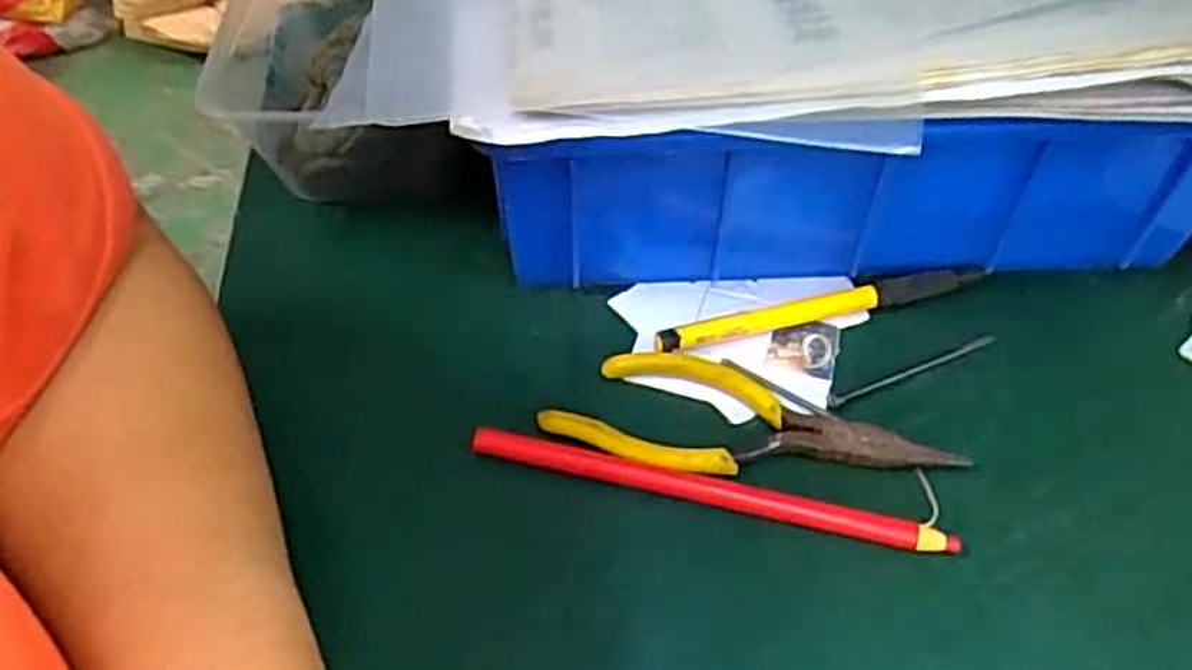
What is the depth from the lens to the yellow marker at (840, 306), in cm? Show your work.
Edges: (654, 342), (985, 273)
Actual span parallel to the image plane ≈ 13.0 cm
Span in pixels = √((985 − 654)² + (342 − 273)²) = 338 px
Focal length ≈ 920 px
Depth = focal length × actual span / span in pixels = 920 × 13.0 / 338 = 35.4 cm
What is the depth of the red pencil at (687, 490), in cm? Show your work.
Edges: (471, 438), (961, 548)
Actual span parallel to the image plane ≈ 16.8 cm
Span in pixels = √((961 − 471)² + (548 − 438)²) = 502 px
Depth = focal length × actual span / span in pixels = 920 × 16.8 / 502 = 30.8 cm
